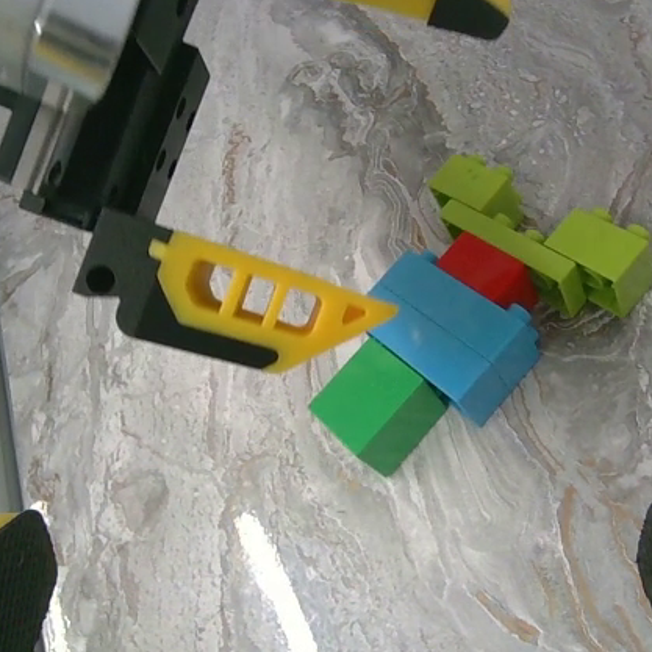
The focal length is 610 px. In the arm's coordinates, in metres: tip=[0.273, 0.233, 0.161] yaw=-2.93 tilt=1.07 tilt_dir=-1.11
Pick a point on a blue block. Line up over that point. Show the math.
Blue block: at (477, 322)
Where the gripper would land: (523, 620)
Error right in the image ~ 0.006 m, after correcting for the viewing angle (in raw pixels, the point is left of the landing spot)
Error up in the image ~ 0.096 m
Image right, in the arm's axes = (cos(yaw), sin(yaw)) = (cos(-2.93), sin(-2.93)) = (-0.978, -0.210)
Image up, in the arm's axes = (-sin(yaw), cos(yaw)) = (0.210, -0.978)
Move = error right * image right + error up * image up = 0.006 * (-0.978, -0.210) + 0.096 * (0.210, -0.978) = (0.014, -0.095) m
New position = tip + move = (0.273, 0.233) + (0.014, -0.095) = (0.287, 0.138) m
Length of the move = sqrt(0.014**2 + (-0.095)**2) = 0.096 m
Lined up before moving (within 0.02 m)? 0.096 >= 0.02, so no
